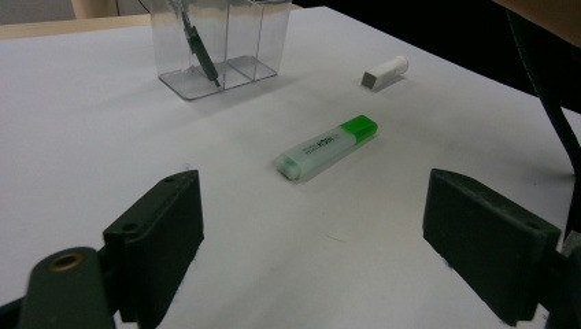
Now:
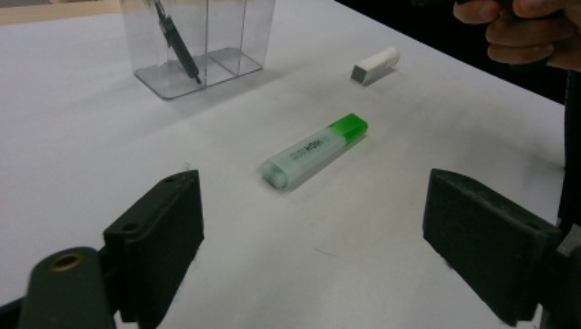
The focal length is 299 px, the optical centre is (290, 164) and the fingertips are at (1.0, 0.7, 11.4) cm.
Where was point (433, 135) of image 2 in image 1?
[441, 137]
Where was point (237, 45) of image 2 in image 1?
[254, 54]
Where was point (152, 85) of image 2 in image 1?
[175, 88]
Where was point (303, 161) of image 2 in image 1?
[315, 155]
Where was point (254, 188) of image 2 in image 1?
[268, 179]
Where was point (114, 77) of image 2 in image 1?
[140, 80]
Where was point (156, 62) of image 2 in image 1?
[180, 67]
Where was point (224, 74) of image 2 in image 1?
[241, 79]
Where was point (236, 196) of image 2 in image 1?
[251, 186]
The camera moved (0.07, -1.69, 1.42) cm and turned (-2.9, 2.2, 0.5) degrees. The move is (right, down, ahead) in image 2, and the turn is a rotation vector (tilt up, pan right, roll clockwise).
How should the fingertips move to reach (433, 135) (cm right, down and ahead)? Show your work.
Match in image 1: (441, 137)
Lens distortion: small
With the camera's turn undone = (441, 137) rotated by (2.9, -2.2, -0.5) degrees = (427, 121)
Parallax in y = 121 - 135 = -14 px
Pixels from centre = 121 - 164 = -43 px
Depth = (focal length × move down - pixels from centre × move ahead) / parallax = (299 × (-1.69) - (-43) × 1.42) / (-14) = (-505.31 - (-61.06)) / (-14) = -444.25 / (-14) = 31.7 cm
Right of the camera ≈ 15.3 cm
Down from the camera ≈ -3.2 cm
Offset = (right, down, depth) - fingertips = (15.3, -3.2, 31.7) - (1.0, 0.7, 11.4) = (14.3, -3.9, 20.3) cm
If I closed now, would that point be between the fingertips? no
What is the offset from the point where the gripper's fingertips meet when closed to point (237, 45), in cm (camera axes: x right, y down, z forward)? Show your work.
Match in image 1: (254, 54)
Lens distortion: small
With the camera's turn undone = (254, 54) rotated by (2.9, -2.2, -0.5) degrees = (240, 36)
Parallax in y = 36 - 45 = -9 px, too small to triangulate
Depth by eye ≈ 28.6 cm
Right of the camera = (x - centre x) × depth / focal length = (237 - 290) × 28.6 / 299 = -5.1 cm
Down from the camera = (y - centre y) × depth / focal length = (45 - 164) × 28.6 / 299 = -11.4 cm
Offset = (right, down, depth) - fingertips = (-5.1, -11.4, 28.6) - (1.0, 0.7, 11.4) = (-6.1, -12.1, 17.2) cm
If I closed now, would that point be between the fingertips? no
